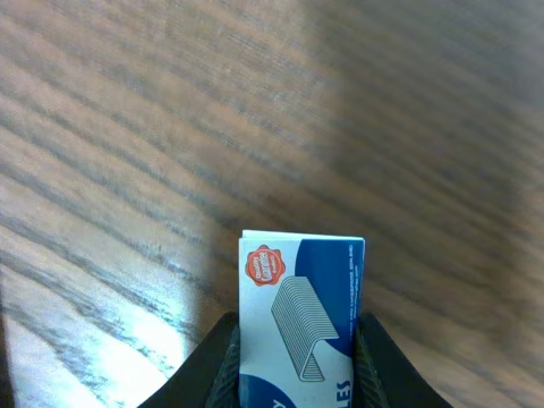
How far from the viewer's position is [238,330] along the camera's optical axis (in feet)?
0.29

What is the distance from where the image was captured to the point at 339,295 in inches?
3.18

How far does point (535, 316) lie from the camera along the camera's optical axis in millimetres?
109

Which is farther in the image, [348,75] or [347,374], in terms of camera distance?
[348,75]

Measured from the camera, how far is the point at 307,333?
0.08m

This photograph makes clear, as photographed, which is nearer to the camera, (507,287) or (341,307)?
(341,307)

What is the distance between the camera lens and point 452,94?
11.2cm

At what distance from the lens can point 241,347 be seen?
82 mm

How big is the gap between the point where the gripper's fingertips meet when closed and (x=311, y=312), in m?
0.02

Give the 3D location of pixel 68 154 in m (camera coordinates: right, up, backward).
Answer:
(-0.059, 0.014, -0.111)

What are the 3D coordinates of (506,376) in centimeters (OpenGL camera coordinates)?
(7.3, -5.4, -10.8)

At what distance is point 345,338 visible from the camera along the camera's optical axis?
0.265ft

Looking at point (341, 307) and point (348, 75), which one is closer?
point (341, 307)

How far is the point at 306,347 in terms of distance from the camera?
8.0 cm

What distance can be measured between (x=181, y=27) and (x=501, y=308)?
5.14 inches

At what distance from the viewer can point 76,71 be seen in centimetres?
11.2

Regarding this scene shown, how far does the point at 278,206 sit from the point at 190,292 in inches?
1.41

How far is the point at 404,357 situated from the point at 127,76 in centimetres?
10.5

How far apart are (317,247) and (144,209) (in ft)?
0.18

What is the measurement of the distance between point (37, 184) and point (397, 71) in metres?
0.11

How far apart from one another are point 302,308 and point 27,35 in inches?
4.38

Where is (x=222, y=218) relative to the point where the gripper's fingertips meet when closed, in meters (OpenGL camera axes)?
(-0.020, 0.030, -0.015)

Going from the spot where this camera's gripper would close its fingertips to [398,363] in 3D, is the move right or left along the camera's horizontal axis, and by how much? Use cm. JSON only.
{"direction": "right", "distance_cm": 1.8}

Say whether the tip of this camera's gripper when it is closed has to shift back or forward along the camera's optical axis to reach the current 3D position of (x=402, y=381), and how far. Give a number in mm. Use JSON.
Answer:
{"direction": "back", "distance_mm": 34}

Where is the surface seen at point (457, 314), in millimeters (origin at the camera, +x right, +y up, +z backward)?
(57, -34, -109)
